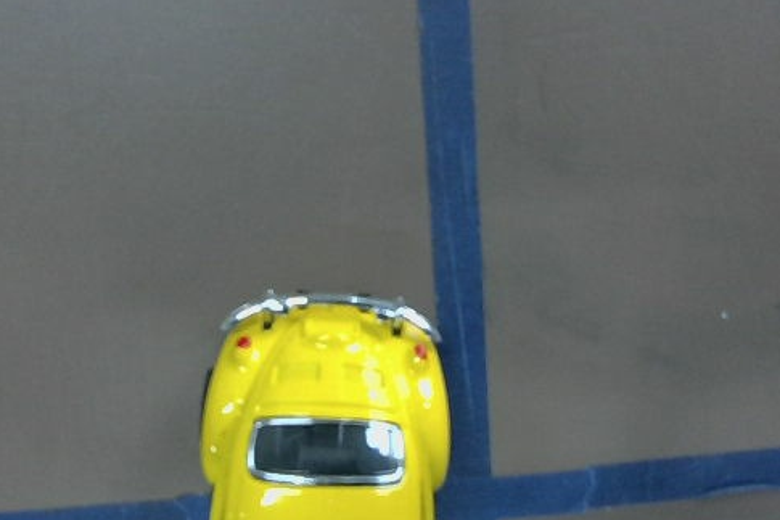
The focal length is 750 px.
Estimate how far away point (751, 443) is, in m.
0.16
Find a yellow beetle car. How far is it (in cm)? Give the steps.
Location: (327, 430)
Edge pixels: (213, 497), (433, 502)
Span in pixels = √((433 - 213)² + (502 - 497)²) = 220 px
Physical span ≈ 3.8 cm
Distance = focal length × physical span / span in pixels = 750 × 3.8 / 220 = 13.0 cm
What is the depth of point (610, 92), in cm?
14.8
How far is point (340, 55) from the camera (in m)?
0.14
